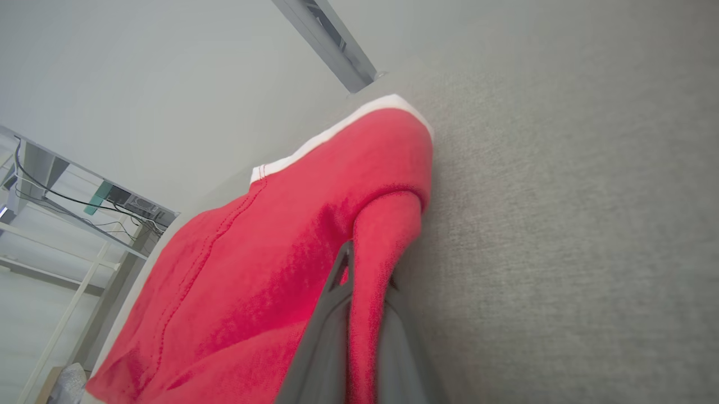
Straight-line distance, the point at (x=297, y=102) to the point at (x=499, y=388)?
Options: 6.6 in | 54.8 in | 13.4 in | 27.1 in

27.1 in

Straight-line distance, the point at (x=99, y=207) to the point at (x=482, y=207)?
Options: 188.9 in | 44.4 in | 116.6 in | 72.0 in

72.0 in

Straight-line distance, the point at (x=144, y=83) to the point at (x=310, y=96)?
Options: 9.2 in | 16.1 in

16.1 in

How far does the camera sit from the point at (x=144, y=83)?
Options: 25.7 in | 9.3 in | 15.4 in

25.7 in

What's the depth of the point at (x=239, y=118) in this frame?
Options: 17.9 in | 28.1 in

28.1 in

